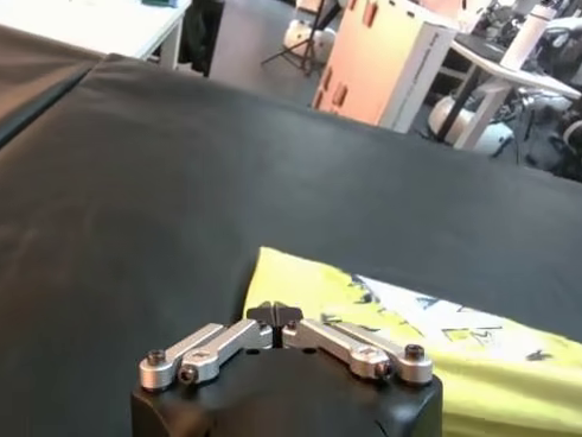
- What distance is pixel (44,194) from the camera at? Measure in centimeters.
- approx. 29.6 cm
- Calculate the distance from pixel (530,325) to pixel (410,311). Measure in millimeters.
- approx. 147 mm
